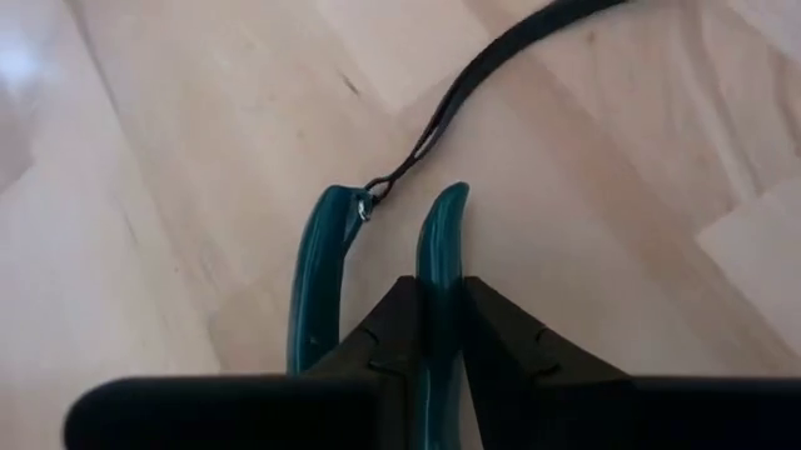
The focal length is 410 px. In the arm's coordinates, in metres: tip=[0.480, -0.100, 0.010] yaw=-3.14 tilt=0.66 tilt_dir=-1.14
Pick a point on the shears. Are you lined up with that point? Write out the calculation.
Shears: pixel (438, 269)
Going straight down, the gripper lands at: (441, 299)
Error right in the image ≈ 0.001 m
Error up in the image ≈ 0.007 m
Image right, in the arm's axes = (cos(yaw), sin(yaw)) = (cos(-3.14), sin(-3.14)) = (-1.000, -0.002)
Image up, in the arm's axes = (-sin(yaw), cos(yaw)) = (0.002, -1.000)
Move = error right · image right + error up · image up = 0.001 · (-1.000, -0.002) + 0.007 · (0.002, -1.000) = (-0.001, -0.007) m
Target = tip + move = (0.480, -0.100) + (-0.001, -0.007) = (0.479, -0.107) m
Length of the move = √((-0.001)² + (-0.007)²) = 0.007 m
Lined up (within 0.02 m)? 0.007 < 0.02, so yes
